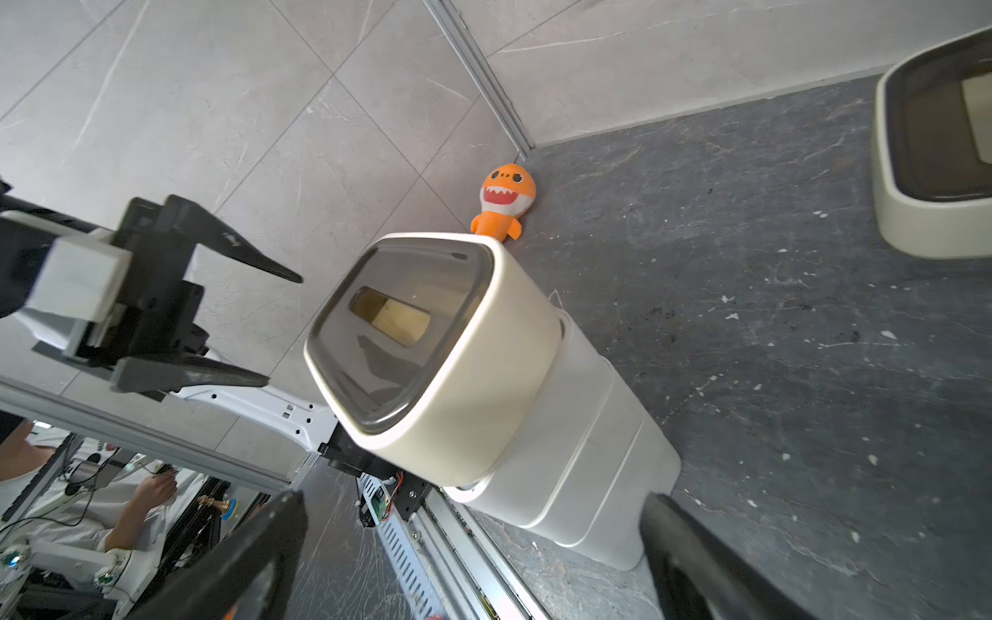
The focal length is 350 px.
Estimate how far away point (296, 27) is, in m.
0.65
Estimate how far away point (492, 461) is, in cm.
18.1
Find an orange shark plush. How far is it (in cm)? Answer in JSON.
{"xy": [508, 192], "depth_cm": 72.2}
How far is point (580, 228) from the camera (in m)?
0.63
